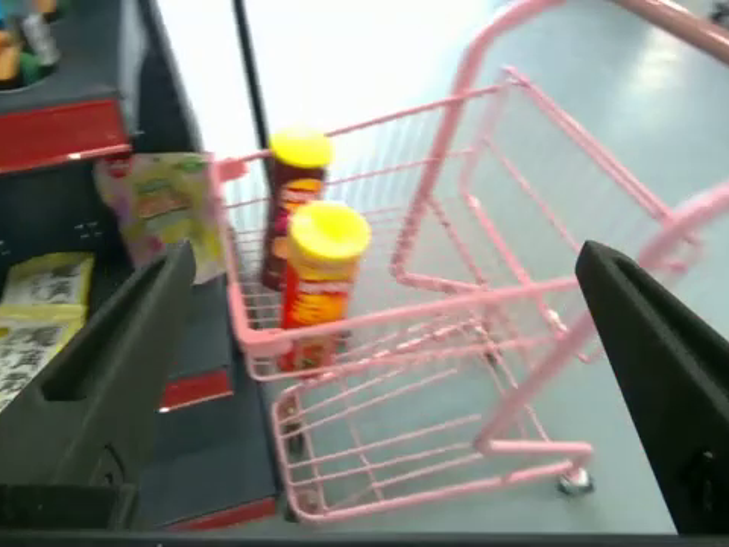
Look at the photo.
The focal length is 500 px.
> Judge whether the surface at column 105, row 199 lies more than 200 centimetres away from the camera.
no
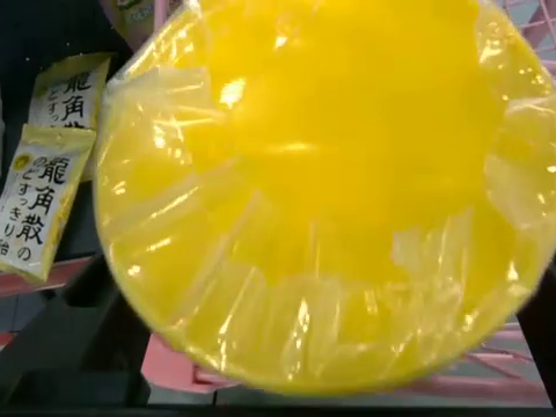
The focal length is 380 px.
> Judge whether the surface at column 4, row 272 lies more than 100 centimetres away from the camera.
no
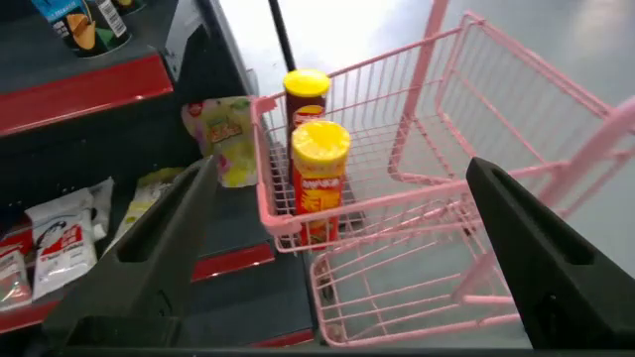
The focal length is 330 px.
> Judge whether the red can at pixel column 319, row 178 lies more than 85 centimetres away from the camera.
no
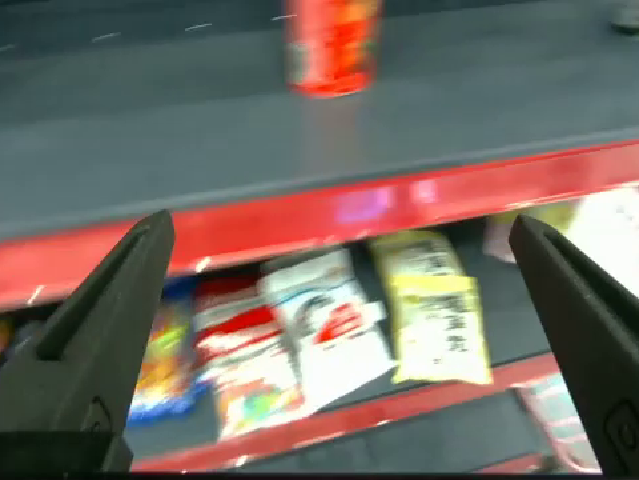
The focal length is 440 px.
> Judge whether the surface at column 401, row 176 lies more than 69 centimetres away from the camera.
no
